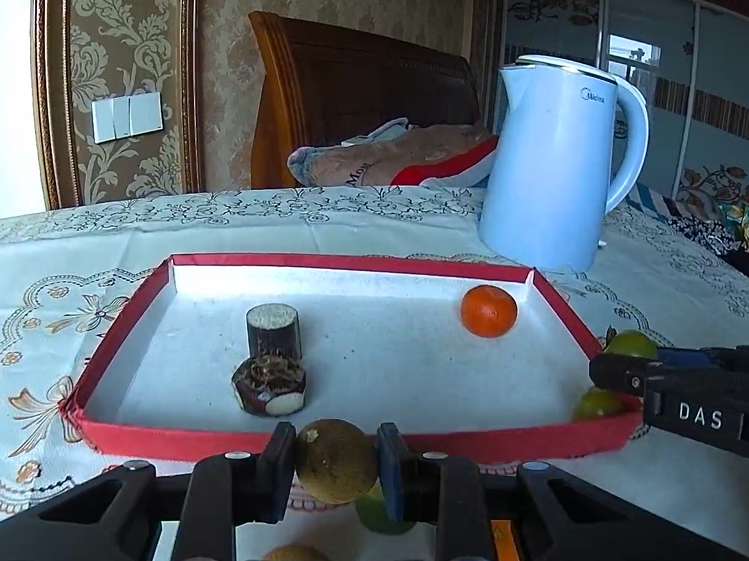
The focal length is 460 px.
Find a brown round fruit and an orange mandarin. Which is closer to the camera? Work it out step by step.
Brown round fruit: pixel (337, 462), depth ~ 13.5 cm
Orange mandarin: pixel (488, 311), depth ~ 32.9 cm
Depths: 13.5 < 32.9
Answer: brown round fruit
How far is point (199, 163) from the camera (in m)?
1.08
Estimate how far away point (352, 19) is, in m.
1.45
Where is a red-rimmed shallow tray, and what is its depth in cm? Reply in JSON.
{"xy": [193, 440], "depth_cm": 21.0}
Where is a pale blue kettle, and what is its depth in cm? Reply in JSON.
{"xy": [556, 160], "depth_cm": 42.7}
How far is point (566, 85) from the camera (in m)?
0.38
